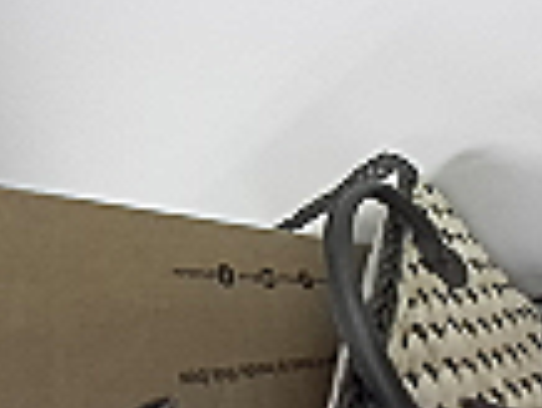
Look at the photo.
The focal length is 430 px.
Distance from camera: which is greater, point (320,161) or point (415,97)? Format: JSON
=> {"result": "point (320,161)"}
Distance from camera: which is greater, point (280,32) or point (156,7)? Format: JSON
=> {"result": "point (156,7)"}
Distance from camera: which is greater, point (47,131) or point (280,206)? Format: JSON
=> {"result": "point (47,131)"}
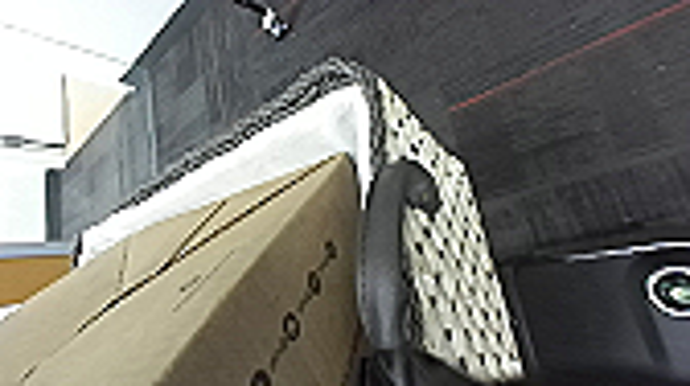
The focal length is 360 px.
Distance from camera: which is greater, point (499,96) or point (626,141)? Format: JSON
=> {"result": "point (499,96)"}
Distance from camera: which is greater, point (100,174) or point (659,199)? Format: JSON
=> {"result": "point (100,174)"}
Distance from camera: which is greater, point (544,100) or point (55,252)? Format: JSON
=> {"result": "point (55,252)"}
